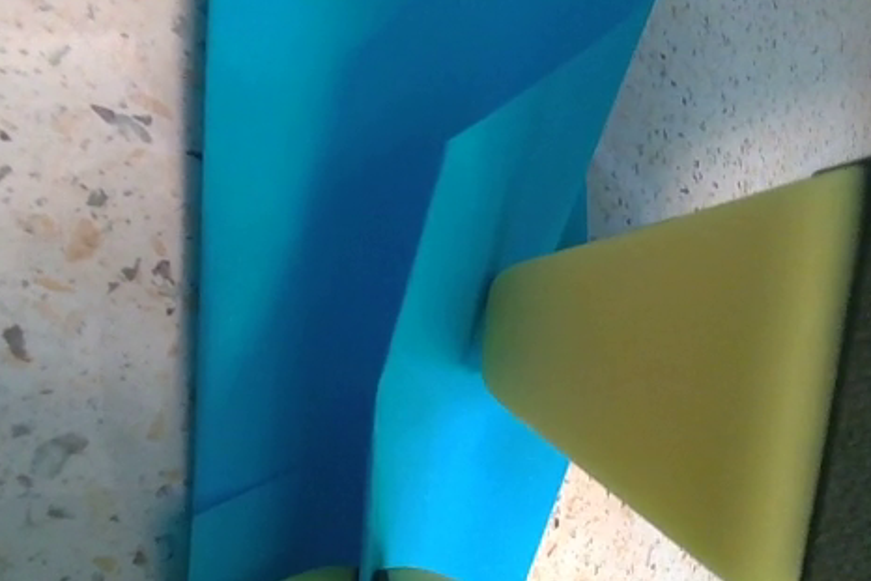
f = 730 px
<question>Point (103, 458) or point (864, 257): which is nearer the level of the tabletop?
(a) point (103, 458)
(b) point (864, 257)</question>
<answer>a</answer>
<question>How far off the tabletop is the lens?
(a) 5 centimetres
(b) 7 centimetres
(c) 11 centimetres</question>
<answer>b</answer>
